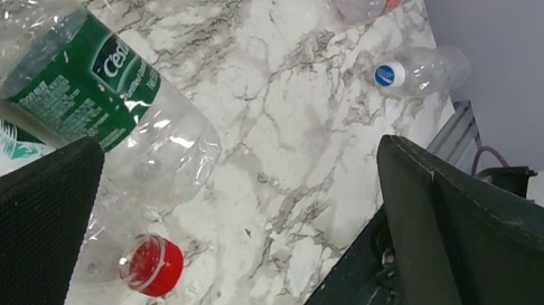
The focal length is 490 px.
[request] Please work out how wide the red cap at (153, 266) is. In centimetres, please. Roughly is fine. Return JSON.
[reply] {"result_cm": 3}
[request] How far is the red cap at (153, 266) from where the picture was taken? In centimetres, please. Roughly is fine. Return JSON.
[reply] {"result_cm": 27}
